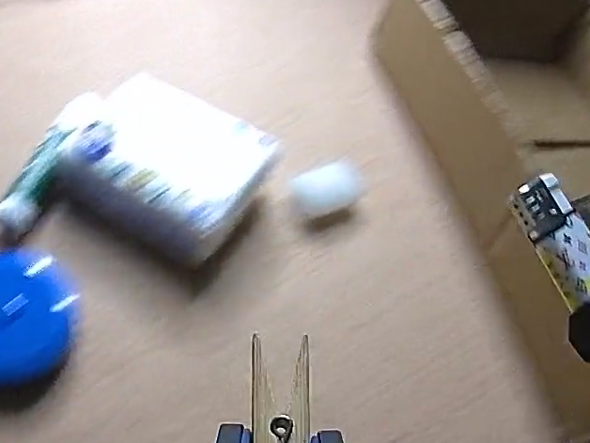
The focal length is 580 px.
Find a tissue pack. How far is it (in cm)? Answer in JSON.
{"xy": [174, 168], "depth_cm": 21.7}
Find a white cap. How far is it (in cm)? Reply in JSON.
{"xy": [324, 191], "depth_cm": 24.9}
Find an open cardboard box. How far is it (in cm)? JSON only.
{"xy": [464, 102], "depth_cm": 24.7}
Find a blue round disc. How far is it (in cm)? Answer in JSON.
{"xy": [14, 324], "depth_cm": 18.8}
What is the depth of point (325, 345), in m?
0.23
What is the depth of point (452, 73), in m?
0.25
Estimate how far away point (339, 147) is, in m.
0.28
